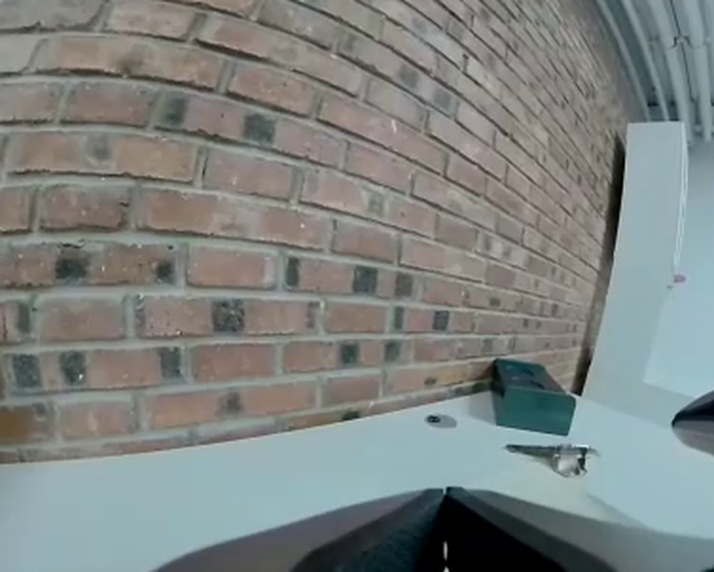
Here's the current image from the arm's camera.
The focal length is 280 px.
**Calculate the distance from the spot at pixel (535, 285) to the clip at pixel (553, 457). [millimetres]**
546

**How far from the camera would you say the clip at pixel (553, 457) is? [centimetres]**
30.8

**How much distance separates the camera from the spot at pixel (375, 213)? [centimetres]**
46.2

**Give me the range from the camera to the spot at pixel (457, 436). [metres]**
0.398

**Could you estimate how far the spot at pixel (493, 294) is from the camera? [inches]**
24.8

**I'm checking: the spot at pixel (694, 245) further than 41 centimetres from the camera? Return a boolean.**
True

